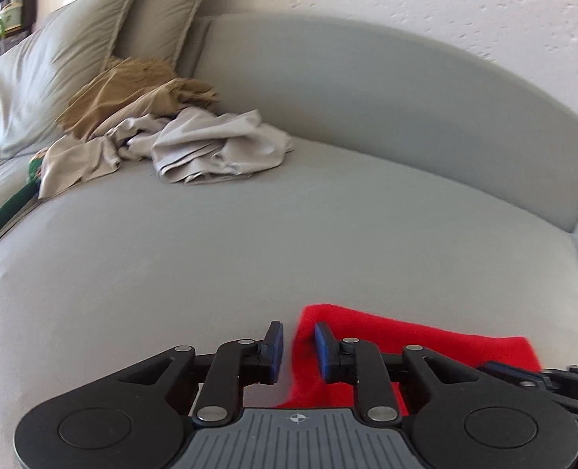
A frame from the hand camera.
Give me the direct distance from the tan brown garment at (115, 94) to the curved grey backrest at (374, 102). Reply in plain English.
=> Approximately 46.1 centimeters.
Depth difference? the curved grey backrest at (374, 102) vs. the surface at (182, 110). Reply in plain English.
=> That's about 6.5 centimeters.
the camera and the tan brown garment at (115, 94) less than 60 centimeters apart? Return a boolean.
=> True
Checking: how far is the surface at (125, 179) from my camera right now? Reply in plain English.
=> Looks like 32.3 centimeters.
